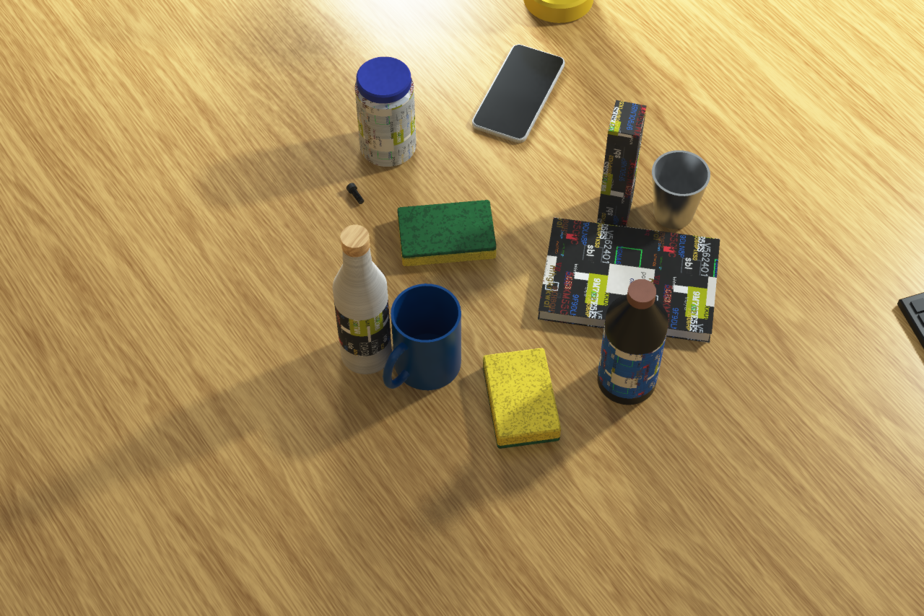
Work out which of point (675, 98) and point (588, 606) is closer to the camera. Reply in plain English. Measured from the camera, the closer of point (675, 98) and point (588, 606) is point (588, 606).
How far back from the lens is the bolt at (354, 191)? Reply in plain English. The bolt at (354, 191) is at a depth of 1.92 m.
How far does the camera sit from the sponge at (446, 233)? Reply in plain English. Seen from the camera, the sponge at (446, 233) lies at a depth of 1.86 m.
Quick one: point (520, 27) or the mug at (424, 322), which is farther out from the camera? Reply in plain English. Of the mug at (424, 322) and point (520, 27), the one farther from the camera is point (520, 27).
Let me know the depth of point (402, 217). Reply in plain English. The estimated depth of point (402, 217) from the camera is 1.88 m.
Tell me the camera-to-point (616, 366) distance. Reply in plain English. Point (616, 366) sits 1.70 m from the camera.
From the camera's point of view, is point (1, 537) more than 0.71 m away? Yes.
